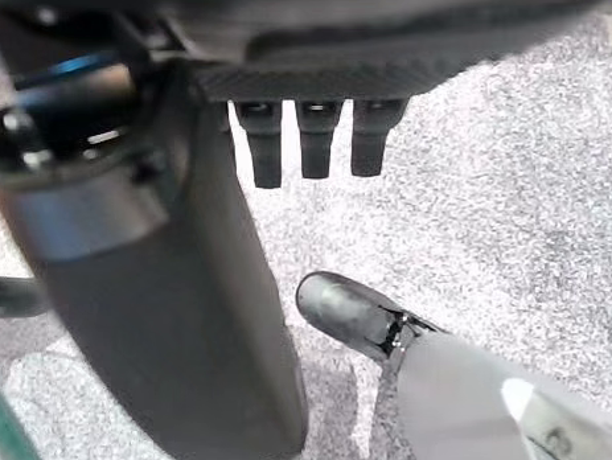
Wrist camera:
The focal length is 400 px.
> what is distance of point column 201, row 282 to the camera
I'd estimate 6.4 centimeters.
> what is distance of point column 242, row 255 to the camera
7.2 centimeters or so.
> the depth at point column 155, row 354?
The depth is 6.9 centimeters.
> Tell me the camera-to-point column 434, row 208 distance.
I'd say 47.1 centimeters.
